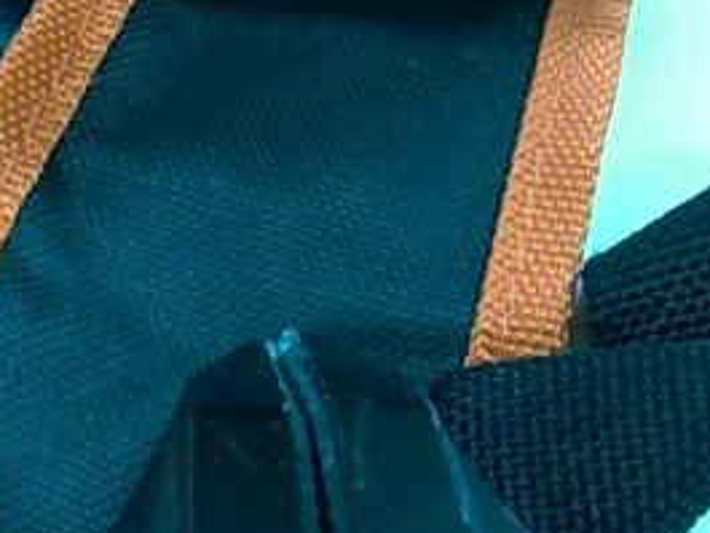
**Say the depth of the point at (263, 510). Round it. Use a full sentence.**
The point at (263, 510) appears at a camera distance of 0.07 m.

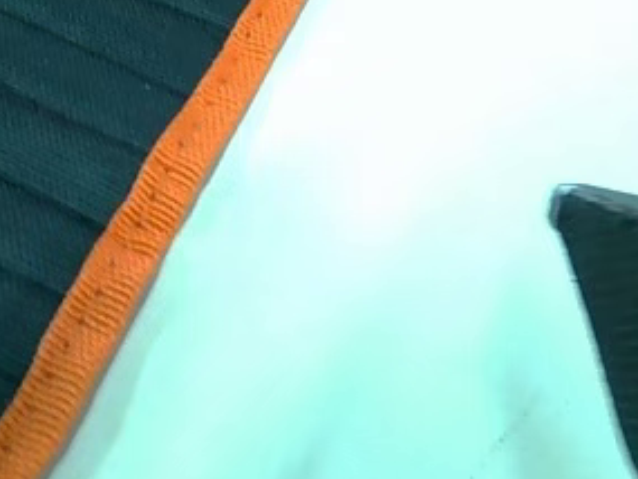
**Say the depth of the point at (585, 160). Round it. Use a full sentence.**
The point at (585, 160) appears at a camera distance of 0.16 m.

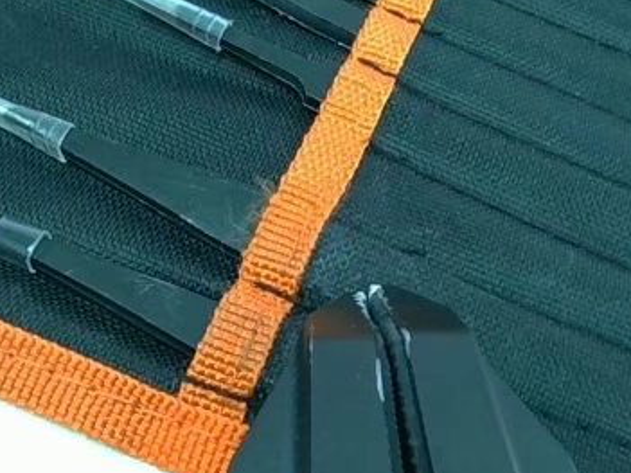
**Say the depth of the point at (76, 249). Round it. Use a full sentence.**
The point at (76, 249) appears at a camera distance of 0.11 m.

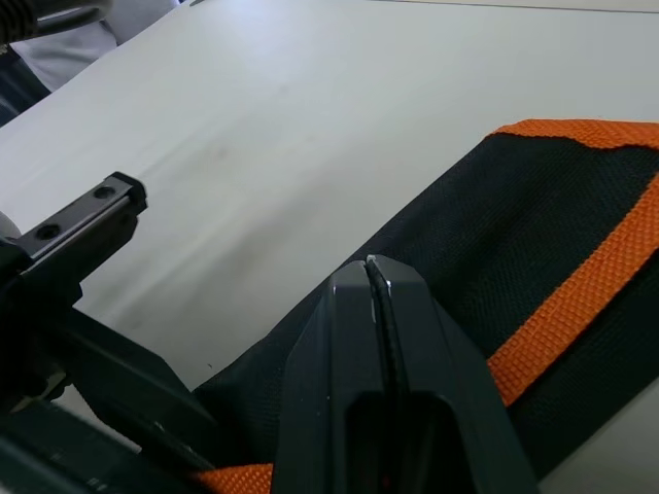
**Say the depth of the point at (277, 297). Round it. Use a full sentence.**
The point at (277, 297) appears at a camera distance of 0.13 m.

